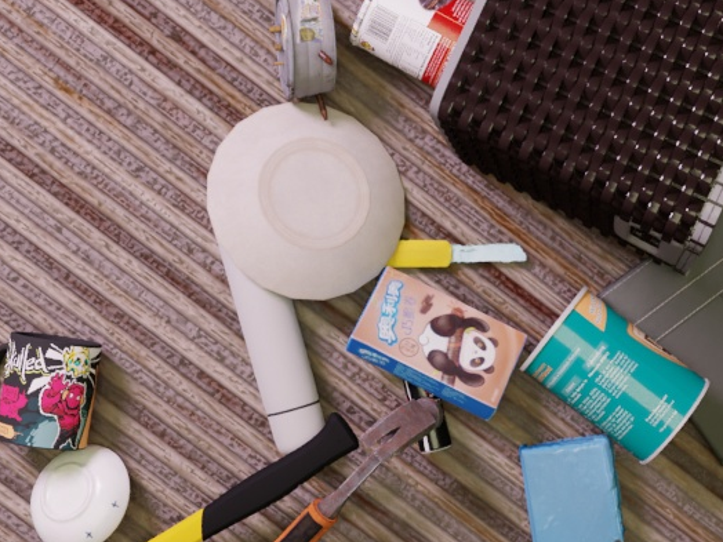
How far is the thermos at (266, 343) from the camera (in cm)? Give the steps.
Edge pixels: (227, 257), (281, 454)
Actual size across the view: about 19.3 cm
Size in the image = sqrt((281 - 227)^2 + (454 - 257)^2) = 204 px
Focal length: about 1270 px
Distance from the camera = focal length * actual size / size in the image = 1270 * 19.3 / 204 = 120.2 cm
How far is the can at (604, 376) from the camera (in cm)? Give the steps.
Edge pixels: (549, 328), (681, 429)
Actual size across the view: about 15.4 cm
Size in the image = sqrt((681 - 549)^2 + (429 - 328)^2) = 166 px
Distance from the camera = focal length * actual size / size in the image = 1270 * 15.4 / 166 = 117.8 cm
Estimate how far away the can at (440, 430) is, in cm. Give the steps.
Edge pixels: (406, 380), (424, 453)
Actual size across the view: about 7.2 cm
Size in the image = sqrt((424 - 406)^2 + (453 - 380)^2) = 75 px
Distance from the camera = focal length * actual size / size in the image = 1270 * 7.2 / 75 = 121.9 cm
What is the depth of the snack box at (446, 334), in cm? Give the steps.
Edge pixels: (366, 305), (510, 377)
Actual size across the view: about 15.1 cm
Size in the image = sqrt((510 - 366)^2 + (377 - 305)^2) = 161 px
Distance from the camera = focal length * actual size / size in the image = 1270 * 15.1 / 161 = 119.1 cm
